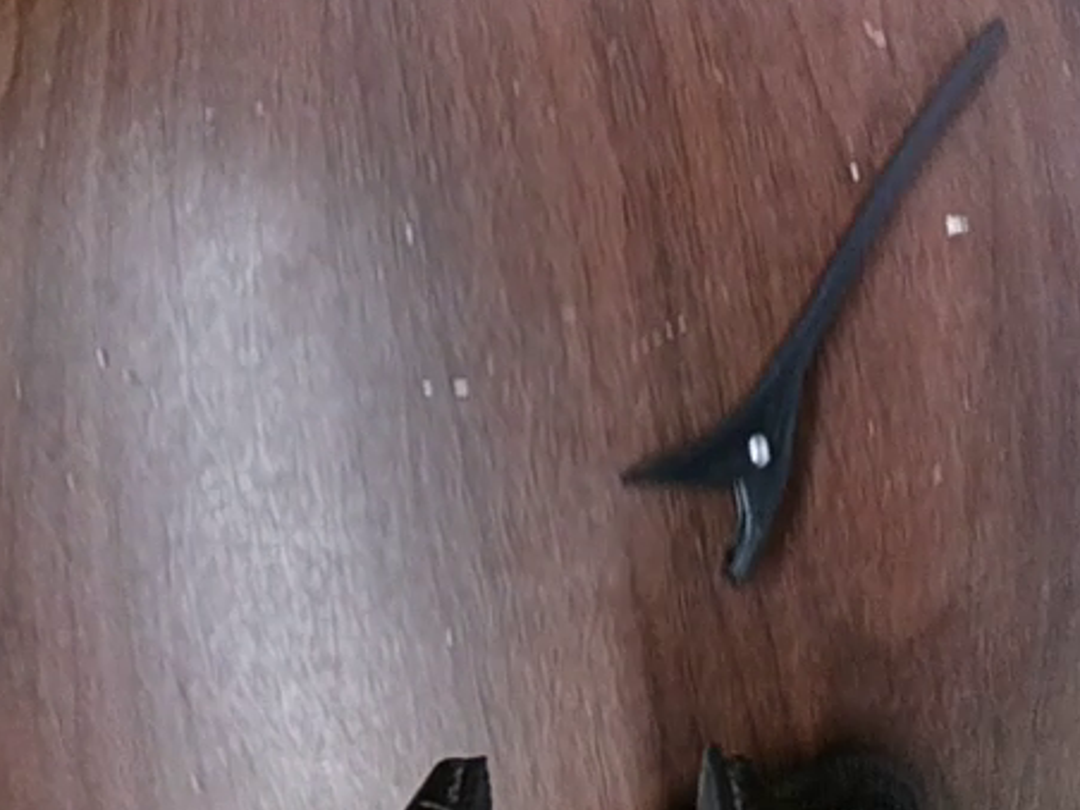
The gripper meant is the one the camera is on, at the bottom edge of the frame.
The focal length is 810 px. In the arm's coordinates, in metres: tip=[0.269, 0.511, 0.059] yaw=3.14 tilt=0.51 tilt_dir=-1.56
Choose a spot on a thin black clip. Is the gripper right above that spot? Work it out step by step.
Thin black clip: pixel (746, 450)
Going straight down, the gripper lands at: (596, 695)
Offset right in the picture ≈ 0.027 m
Offset up in the picture ≈ 0.043 m
Picture right, in the arm's axes = (cos(yaw), sin(yaw)) = (cos(3.14), sin(3.14)) = (-1.000, 0.002)
Picture up, in the arm's axes = (-sin(yaw), cos(yaw)) = (-0.002, -1.000)
Move = offset right × picture right + offset up × picture up = 0.027 × (-1.000, 0.002) + 0.043 × (-0.002, -1.000) = (-0.027, -0.043) m
Goal = tip + move = (0.269, 0.511) + (-0.027, -0.043) = (0.242, 0.468) m
Distance to move = √((-0.027)² + (-0.043)²) = 0.051 m
Lined up (within 0.02 m)? 0.051 ≥ 0.02, so no
